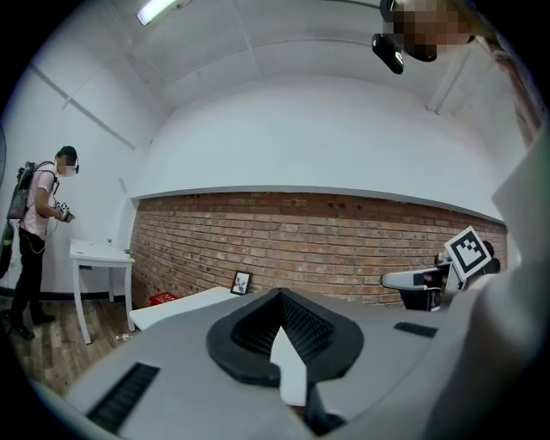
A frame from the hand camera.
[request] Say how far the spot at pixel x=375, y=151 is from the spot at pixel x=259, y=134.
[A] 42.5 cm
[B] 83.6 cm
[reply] [B]
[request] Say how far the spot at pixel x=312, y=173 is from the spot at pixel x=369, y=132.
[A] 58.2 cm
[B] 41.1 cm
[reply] [A]
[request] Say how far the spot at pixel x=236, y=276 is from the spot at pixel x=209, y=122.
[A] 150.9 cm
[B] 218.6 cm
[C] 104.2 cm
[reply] [A]
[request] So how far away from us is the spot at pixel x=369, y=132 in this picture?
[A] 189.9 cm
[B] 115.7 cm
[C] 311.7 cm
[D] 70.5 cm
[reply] [D]
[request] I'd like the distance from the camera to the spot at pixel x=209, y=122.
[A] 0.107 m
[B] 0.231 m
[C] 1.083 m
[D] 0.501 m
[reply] [C]
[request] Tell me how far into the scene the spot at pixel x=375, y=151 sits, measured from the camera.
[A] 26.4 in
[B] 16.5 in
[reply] [A]
